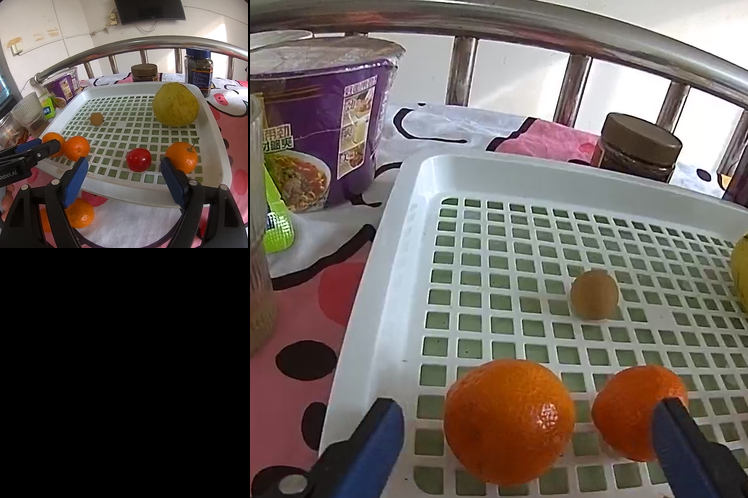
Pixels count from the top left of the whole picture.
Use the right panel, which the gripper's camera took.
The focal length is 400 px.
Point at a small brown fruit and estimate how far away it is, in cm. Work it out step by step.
Pixel: (594, 293)
Edge pixels: (569, 295), (620, 295)
Span in pixels = 620 - 569 = 51 px
Physical span ≈ 2.6 cm
Distance from the camera = focal length · physical span / span in pixels = 400 · 2.6 / 51 = 20.4 cm
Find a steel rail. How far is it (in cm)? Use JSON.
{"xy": [468, 14], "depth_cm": 36.2}
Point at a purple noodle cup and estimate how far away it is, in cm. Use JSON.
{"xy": [318, 124], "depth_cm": 19.6}
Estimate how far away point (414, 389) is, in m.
0.157
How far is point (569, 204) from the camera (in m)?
0.288
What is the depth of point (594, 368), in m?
0.184
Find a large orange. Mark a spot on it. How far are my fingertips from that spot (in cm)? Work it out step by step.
Where the fingertips would meet: pixel (525, 402), depth ≈ 13.1 cm
Large orange: pixel (510, 420), depth ≈ 11.4 cm
Forward = object depth - fingertip depth = 11.4 - 13.1 = -1.7 cm
Right of the fingertips ≈ -0.4 cm
Down from the fingertips ≈ 0.1 cm
Straight-line distance = √(forward² + right² + down²) = √((-1.7)² + (-0.4)² + 0.1²) = 1.7 cm
